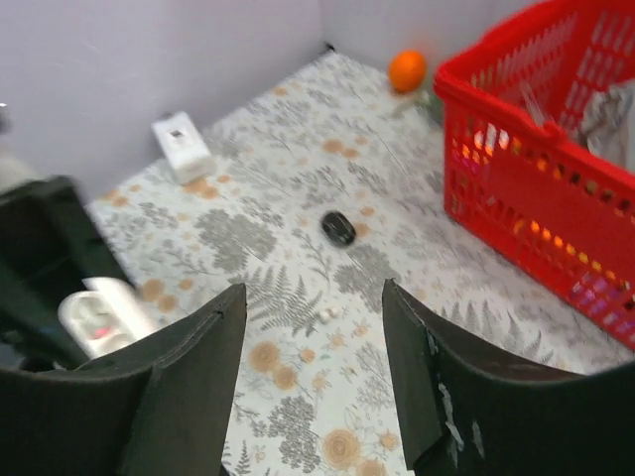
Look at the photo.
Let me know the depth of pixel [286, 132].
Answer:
About 0.77 metres.
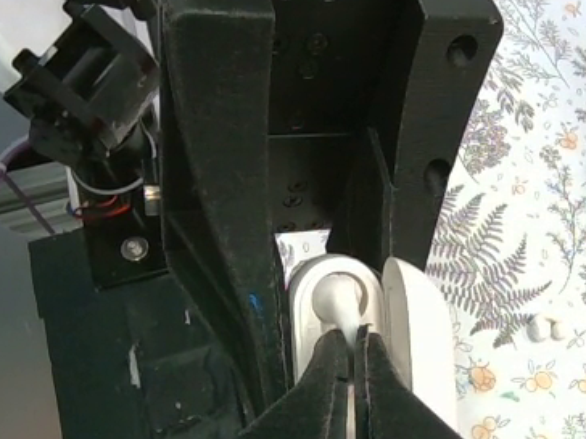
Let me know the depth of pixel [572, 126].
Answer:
About 0.52 metres.
